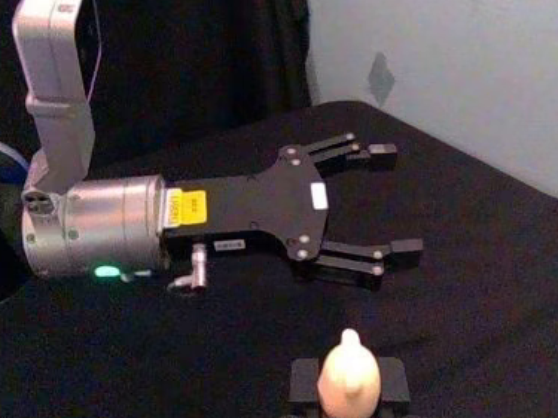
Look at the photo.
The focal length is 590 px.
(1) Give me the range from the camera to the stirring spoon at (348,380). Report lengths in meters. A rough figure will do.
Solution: About 0.14 m from the camera.
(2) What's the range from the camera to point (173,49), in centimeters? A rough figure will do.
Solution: About 92 cm.
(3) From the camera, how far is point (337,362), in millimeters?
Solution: Roughly 141 mm.
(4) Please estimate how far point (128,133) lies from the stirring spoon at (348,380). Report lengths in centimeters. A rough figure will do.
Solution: 86 cm or so.
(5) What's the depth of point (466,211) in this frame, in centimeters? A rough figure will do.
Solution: Its depth is about 55 cm.
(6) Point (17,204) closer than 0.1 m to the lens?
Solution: no
